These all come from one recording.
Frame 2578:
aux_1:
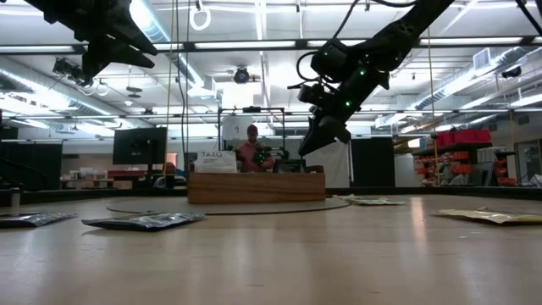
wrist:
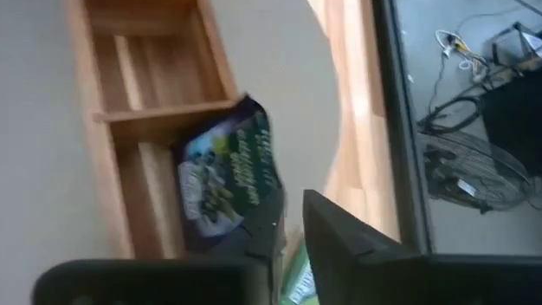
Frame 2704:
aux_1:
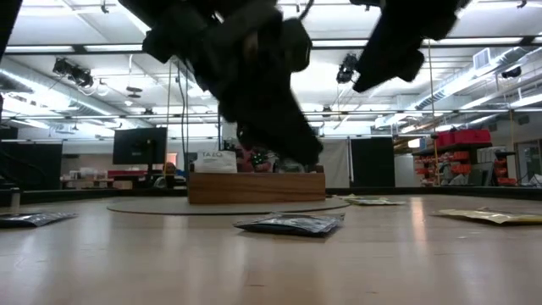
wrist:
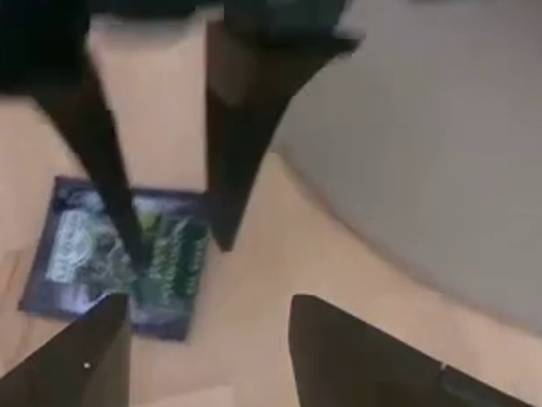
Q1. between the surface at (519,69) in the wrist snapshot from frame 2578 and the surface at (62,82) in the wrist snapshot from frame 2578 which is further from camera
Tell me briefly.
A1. The surface at (519,69) in the wrist snapshot from frame 2578.

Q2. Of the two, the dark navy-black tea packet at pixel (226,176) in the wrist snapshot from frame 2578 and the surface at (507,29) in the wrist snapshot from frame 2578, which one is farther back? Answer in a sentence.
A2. It would be the surface at (507,29) in the wrist snapshot from frame 2578.

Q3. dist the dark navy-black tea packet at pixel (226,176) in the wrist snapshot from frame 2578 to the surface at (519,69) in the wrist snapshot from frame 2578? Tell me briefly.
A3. I'd say 2.69 meters.

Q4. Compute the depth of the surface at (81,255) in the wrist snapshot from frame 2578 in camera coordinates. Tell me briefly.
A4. Somewhere near 0.15 meters.

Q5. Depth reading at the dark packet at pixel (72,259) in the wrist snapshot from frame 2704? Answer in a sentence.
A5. The camera is 0.24 meters from the dark packet at pixel (72,259) in the wrist snapshot from frame 2704.

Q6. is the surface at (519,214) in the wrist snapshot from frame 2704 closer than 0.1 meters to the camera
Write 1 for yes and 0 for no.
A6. 0

